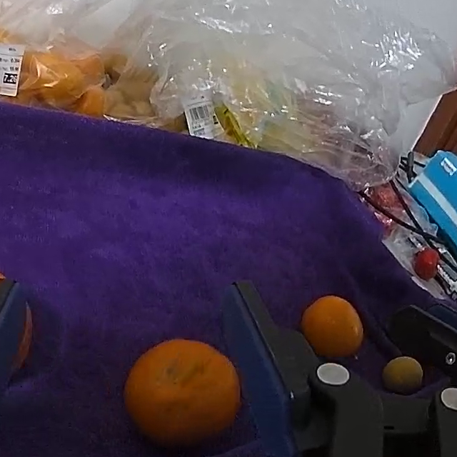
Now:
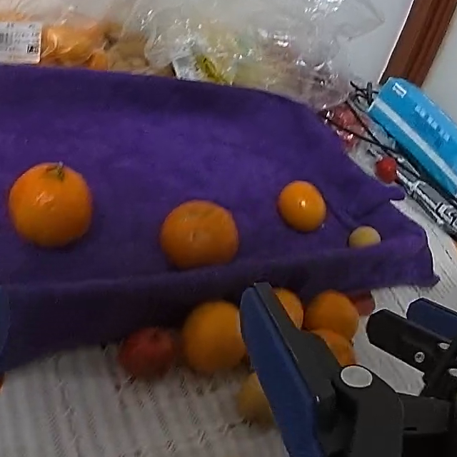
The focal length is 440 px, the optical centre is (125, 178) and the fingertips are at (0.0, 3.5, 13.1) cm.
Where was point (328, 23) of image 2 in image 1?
[396, 84]
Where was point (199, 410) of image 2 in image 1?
out of view
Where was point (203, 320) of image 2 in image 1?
out of view
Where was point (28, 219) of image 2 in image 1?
out of view
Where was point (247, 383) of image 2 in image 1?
out of view
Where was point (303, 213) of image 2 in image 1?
[332, 334]
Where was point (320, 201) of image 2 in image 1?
[355, 318]
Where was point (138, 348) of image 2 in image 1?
out of view
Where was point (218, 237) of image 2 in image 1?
[207, 408]
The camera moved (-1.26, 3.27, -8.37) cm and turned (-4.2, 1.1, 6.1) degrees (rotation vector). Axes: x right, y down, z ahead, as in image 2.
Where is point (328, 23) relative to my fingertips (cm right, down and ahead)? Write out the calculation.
Same point in image 1: (396, 84)
Lens distortion: too large to triangulate
Depth by eye ≈ 27.5 cm
Right of the camera ≈ 14.5 cm
Down from the camera ≈ -11.0 cm
Offset = (right, down, depth) - fingertips = (14.5, -11.0, 27.5) - (0.0, 3.5, 13.1) = (14.5, -14.5, 14.4) cm
Would closing now pinch that exact spot? no
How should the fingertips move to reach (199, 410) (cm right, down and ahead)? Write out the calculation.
Same point in image 1: out of view, so can't triangulate
Depth by eye ≈ 17.9 cm
Right of the camera ≈ 3.4 cm
Down from the camera ≈ 10.6 cm
Offset = (right, down, depth) - fingertips = (3.4, 10.6, 17.9) - (0.0, 3.5, 13.1) = (3.4, 7.1, 4.8) cm
Would closing now pinch that exact spot? no
